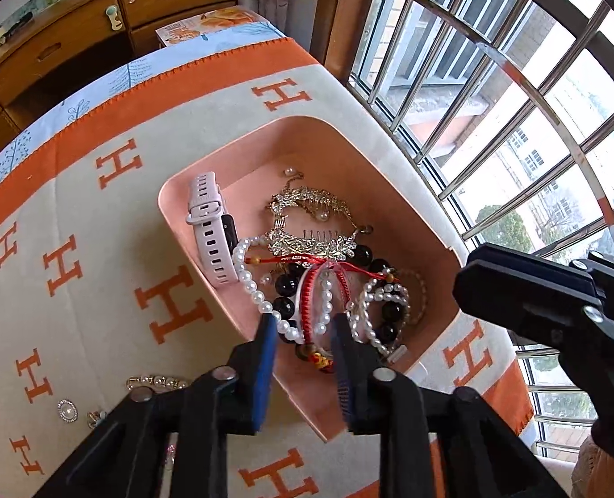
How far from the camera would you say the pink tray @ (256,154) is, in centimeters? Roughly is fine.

19cm

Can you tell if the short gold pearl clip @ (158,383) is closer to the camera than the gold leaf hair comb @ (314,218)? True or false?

true

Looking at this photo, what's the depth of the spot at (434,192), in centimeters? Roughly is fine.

64cm

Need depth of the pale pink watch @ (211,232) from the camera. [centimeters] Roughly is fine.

14cm

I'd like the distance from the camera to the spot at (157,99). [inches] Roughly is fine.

9in

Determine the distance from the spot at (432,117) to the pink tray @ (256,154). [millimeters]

1374mm

